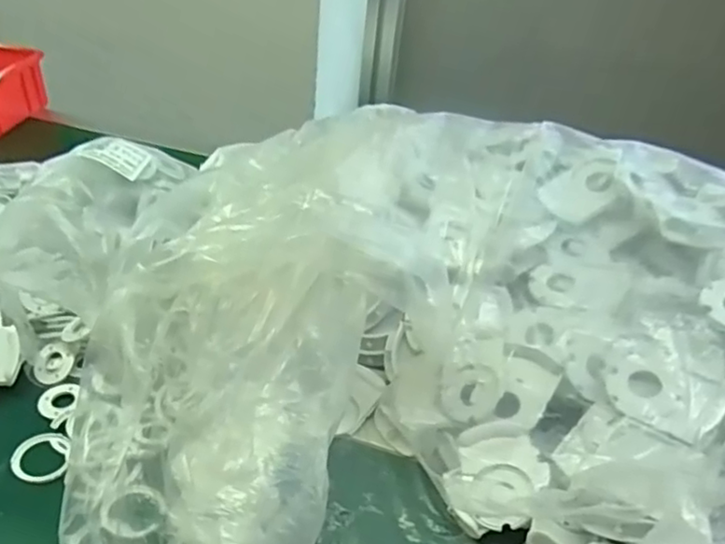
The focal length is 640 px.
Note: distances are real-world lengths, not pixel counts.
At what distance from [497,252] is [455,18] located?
1573 millimetres

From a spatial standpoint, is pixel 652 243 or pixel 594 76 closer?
pixel 652 243

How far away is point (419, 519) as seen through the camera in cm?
51.0

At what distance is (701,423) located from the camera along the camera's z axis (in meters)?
0.479

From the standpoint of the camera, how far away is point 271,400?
0.470 meters

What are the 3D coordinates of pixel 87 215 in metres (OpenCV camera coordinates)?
(-0.278, -0.054, 0.635)

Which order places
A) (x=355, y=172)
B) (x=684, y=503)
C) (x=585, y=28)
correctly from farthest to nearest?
(x=585, y=28), (x=355, y=172), (x=684, y=503)

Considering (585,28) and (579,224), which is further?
(585,28)

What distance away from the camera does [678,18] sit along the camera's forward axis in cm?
204.4

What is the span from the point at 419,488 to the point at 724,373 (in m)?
0.245

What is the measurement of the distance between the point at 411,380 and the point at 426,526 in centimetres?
13.6

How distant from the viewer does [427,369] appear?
0.583 m

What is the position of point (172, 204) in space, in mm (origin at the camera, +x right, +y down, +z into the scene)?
(-175, -58, 585)

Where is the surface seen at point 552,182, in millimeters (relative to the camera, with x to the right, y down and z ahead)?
(184, -82, 683)

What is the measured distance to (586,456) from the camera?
0.481 m

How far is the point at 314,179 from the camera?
0.562 meters

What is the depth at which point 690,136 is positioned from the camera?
2.193m

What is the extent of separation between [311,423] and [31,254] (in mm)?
340

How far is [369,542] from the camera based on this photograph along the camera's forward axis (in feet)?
1.606

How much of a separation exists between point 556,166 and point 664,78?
166.2 cm

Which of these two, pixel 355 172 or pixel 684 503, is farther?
pixel 355 172

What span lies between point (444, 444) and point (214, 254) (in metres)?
0.254

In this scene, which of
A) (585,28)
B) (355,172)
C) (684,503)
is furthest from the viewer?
(585,28)
